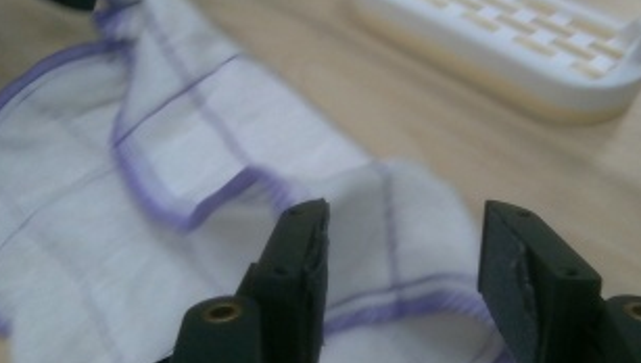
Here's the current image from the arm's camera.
Is the point at (122, 7) nearer the camera than the point at (241, 190), or is it the reverse? Use a full sentence.
Of the point at (122, 7) and the point at (241, 190), the one in front from the camera's view is the point at (241, 190).
How far is the point at (211, 353) from me, looking through this camera? Use a full sentence.
The distance from the camera to the point at (211, 353) comes out to 6.0 cm.
Work out how far the point at (126, 34) is from the camera's viewpoint. Use a full sentence.
Along the camera's viewing axis, the point at (126, 34) is 25.9 cm out.
